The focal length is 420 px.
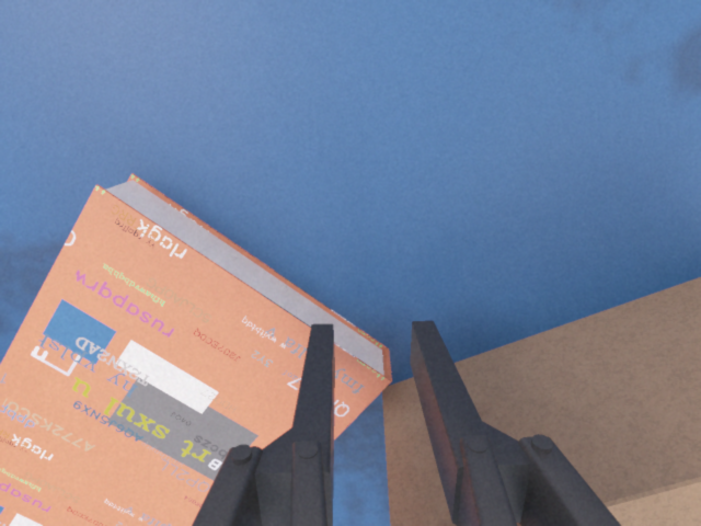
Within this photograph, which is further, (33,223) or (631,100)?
(33,223)

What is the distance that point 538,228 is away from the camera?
0.17 metres

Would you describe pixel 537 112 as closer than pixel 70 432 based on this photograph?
Yes

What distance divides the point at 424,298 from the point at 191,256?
0.10 m

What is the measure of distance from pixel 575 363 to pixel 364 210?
4.06 inches

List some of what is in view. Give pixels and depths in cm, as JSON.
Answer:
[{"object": "book", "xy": [156, 367], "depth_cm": 17.4}]

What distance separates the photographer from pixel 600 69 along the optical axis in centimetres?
15.2

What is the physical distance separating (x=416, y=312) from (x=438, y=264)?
0.081 feet

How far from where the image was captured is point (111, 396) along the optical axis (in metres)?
0.18

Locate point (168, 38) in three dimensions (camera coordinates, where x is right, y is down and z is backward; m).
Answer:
(-0.066, -0.081, -0.152)

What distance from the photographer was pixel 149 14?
0.491 feet

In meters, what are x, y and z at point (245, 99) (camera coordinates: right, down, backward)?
(-0.040, -0.062, -0.159)

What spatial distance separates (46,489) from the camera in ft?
0.66

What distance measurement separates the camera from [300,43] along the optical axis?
0.15 m

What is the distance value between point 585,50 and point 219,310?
16.5 cm

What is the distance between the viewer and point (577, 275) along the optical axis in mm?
181

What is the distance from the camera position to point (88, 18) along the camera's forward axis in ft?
0.49
